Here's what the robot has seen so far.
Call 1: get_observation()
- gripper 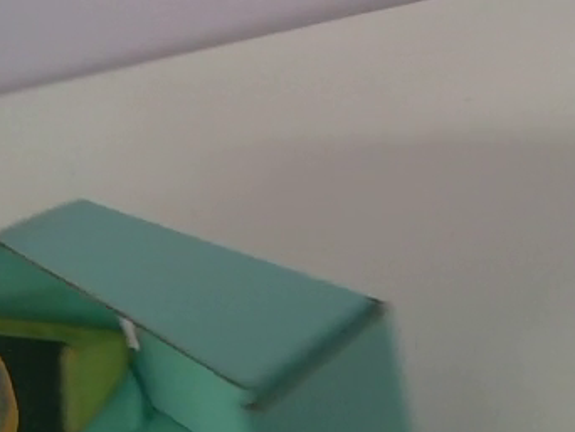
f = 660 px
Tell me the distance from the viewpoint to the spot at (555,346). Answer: around 29.8 cm
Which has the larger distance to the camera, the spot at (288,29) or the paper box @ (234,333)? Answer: the spot at (288,29)
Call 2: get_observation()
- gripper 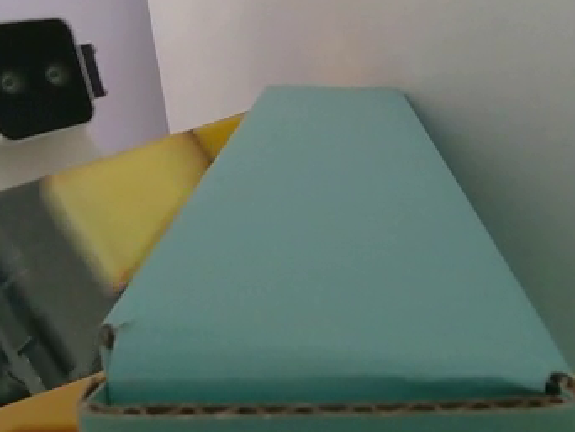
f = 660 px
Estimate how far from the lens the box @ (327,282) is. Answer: around 7.0 cm
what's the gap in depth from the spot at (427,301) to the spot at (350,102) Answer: around 10.6 cm
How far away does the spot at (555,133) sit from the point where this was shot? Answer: around 13.5 cm
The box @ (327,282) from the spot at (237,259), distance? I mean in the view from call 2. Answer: around 1.1 cm
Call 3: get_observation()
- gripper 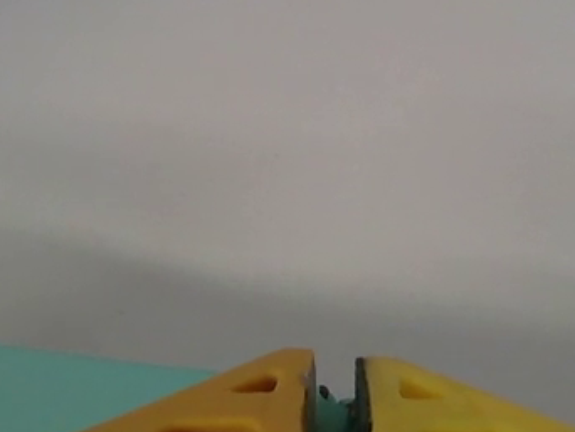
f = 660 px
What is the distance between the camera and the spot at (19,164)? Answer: around 35.8 cm
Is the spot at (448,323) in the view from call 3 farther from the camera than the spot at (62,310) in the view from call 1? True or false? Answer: false
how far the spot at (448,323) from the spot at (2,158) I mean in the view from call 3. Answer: around 26.8 cm
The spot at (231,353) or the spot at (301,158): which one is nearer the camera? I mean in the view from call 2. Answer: the spot at (231,353)
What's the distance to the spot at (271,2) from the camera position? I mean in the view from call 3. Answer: around 36.9 cm
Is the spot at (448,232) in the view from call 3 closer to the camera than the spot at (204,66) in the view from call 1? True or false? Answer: true
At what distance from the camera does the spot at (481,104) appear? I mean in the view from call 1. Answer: around 39.4 cm
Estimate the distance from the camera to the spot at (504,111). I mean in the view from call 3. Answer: around 25.1 cm
